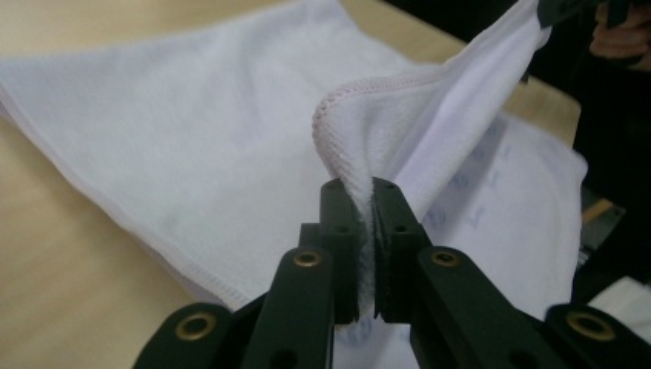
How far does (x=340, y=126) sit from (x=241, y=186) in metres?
0.118

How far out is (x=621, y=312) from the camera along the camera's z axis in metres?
0.290

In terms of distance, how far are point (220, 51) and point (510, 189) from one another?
0.287 m

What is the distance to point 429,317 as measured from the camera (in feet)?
0.221

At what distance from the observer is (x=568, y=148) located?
1.158ft

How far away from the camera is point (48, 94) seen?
8.77 inches

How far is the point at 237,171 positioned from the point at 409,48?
32.4 cm

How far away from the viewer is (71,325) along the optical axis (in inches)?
5.85

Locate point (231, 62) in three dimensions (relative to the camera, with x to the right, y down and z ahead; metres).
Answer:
(-0.086, -0.112, 0.303)

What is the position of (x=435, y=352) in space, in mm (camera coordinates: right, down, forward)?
(21, 32, 64)

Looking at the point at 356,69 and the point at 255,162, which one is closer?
the point at 255,162

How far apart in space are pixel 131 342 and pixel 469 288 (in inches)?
6.07

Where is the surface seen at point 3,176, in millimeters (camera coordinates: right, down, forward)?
(-182, -5, 188)

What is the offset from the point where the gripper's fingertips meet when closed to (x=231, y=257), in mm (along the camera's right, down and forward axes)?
(-63, 33, 73)

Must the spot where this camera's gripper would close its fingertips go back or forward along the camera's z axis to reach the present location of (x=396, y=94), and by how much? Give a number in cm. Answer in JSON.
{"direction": "forward", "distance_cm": 4.7}

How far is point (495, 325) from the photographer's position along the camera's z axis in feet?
0.169

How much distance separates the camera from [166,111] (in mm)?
246

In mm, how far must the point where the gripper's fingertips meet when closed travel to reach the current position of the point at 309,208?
110

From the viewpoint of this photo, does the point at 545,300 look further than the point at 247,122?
No

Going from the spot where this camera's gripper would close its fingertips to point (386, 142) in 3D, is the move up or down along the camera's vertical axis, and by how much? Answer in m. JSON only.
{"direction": "up", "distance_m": 0.027}

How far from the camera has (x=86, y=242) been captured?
0.174 metres

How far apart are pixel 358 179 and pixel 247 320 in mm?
57

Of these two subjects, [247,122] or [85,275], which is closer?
[85,275]

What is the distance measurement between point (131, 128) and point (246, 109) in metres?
0.084

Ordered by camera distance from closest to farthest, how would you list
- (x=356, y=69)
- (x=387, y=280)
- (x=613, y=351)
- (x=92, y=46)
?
(x=613, y=351)
(x=387, y=280)
(x=92, y=46)
(x=356, y=69)

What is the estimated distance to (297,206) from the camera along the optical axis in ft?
0.724

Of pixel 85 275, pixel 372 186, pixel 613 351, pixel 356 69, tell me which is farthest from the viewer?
pixel 356 69
